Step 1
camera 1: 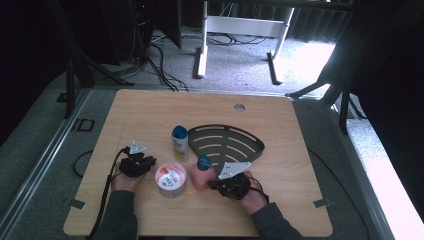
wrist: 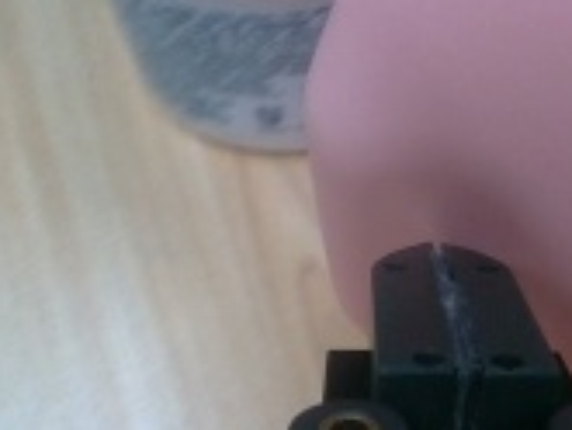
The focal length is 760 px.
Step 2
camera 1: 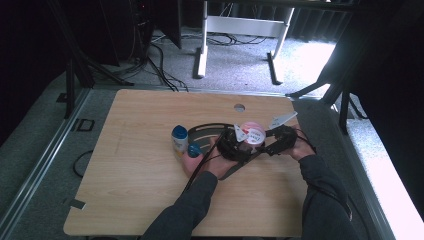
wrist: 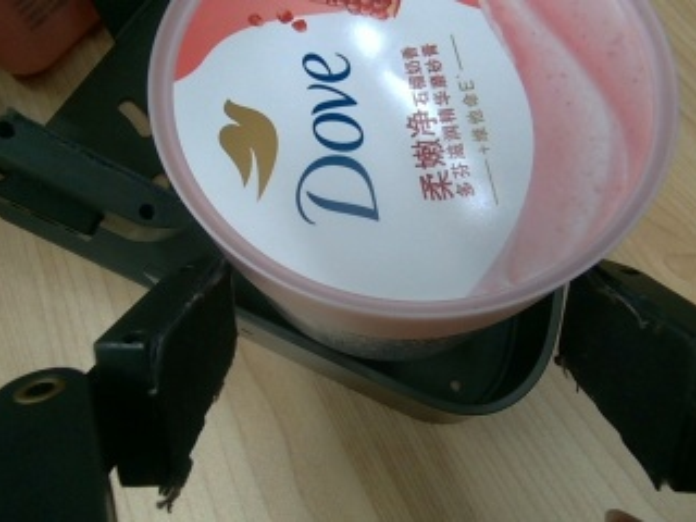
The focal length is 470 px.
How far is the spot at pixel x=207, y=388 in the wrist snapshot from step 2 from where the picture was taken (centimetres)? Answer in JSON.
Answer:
{"answer_cm": 8.0}
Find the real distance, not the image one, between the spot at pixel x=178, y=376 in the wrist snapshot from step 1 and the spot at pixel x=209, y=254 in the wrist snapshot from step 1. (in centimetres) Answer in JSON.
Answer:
{"answer_cm": 3.0}
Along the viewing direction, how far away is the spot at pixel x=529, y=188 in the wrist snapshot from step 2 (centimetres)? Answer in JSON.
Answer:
{"answer_cm": 8.1}
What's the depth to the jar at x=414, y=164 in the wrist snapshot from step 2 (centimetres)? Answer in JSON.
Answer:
{"answer_cm": 8.2}
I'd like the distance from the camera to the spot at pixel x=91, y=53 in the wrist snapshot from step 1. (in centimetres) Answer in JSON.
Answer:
{"answer_cm": 22.1}
